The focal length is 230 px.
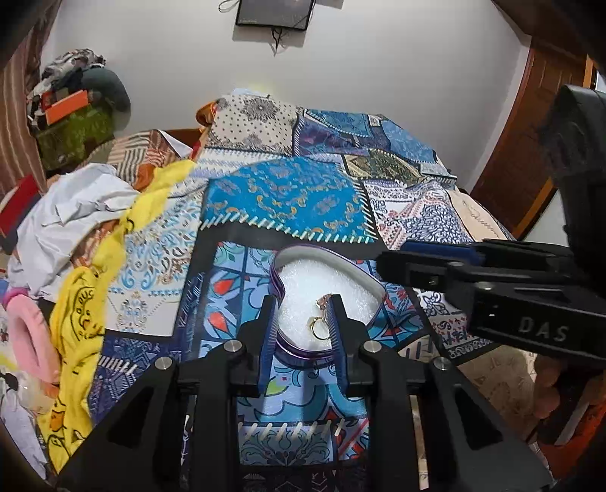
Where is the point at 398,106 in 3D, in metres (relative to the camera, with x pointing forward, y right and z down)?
(1.354, 0.672, -0.979)

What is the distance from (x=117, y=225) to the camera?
414mm

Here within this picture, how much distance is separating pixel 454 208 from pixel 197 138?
885 mm

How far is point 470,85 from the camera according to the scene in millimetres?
1164

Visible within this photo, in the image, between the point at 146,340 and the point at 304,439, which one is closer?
the point at 304,439

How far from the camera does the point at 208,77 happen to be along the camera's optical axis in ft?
3.485

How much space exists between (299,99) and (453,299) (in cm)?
152.7

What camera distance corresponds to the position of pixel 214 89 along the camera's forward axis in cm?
112.9

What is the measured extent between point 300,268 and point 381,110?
160.0cm

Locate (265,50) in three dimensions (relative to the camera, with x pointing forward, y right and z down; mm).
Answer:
(1002, -225, -1142)

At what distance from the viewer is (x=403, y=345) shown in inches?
6.41

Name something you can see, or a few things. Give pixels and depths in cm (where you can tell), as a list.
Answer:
- gold ring (317, 326)
- purple heart-shaped box (278, 282): 17.9 cm

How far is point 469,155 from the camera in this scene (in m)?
1.678

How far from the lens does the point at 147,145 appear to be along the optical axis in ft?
2.342

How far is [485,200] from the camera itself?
1.709 meters

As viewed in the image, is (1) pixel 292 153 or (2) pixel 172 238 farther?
(1) pixel 292 153

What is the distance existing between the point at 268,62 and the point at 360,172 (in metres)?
1.159

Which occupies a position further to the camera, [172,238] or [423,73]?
[423,73]
